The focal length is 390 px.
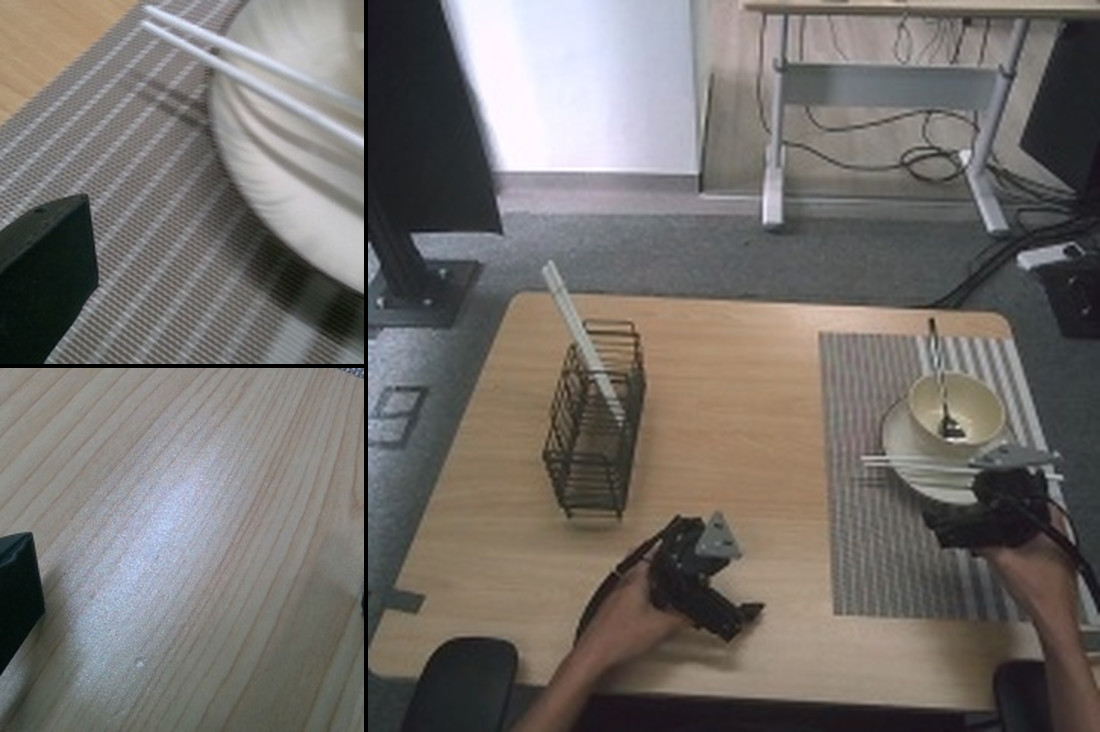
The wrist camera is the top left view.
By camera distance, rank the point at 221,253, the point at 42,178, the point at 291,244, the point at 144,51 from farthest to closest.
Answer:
1. the point at 144,51
2. the point at 42,178
3. the point at 221,253
4. the point at 291,244

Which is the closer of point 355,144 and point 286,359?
point 286,359

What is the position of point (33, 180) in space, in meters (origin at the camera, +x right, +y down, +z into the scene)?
(-0.062, -0.001, 0.178)

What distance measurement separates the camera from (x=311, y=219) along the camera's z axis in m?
0.145

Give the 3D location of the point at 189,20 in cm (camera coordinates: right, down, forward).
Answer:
(0.5, -8.8, 21.6)

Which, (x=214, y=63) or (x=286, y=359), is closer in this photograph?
(x=286, y=359)

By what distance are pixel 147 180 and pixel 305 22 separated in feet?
0.364

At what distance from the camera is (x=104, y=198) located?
0.559 ft

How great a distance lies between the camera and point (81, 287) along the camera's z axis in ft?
0.278

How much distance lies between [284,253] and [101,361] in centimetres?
7.6

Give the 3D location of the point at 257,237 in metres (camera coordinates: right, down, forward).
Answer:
(0.031, 0.022, 0.155)

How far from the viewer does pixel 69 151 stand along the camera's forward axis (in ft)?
0.600

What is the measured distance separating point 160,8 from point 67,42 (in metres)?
0.053

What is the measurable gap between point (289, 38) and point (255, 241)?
0.103m

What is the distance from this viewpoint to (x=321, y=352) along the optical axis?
132 millimetres

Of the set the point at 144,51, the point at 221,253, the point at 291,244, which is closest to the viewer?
the point at 291,244

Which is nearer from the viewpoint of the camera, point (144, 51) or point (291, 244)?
point (291, 244)

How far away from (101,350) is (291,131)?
114 millimetres

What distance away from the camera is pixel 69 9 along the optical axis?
0.746ft

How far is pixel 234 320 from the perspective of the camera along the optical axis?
0.141 metres

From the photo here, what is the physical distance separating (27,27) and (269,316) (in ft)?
0.629

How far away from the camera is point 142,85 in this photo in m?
0.197

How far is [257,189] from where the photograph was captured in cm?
14.4
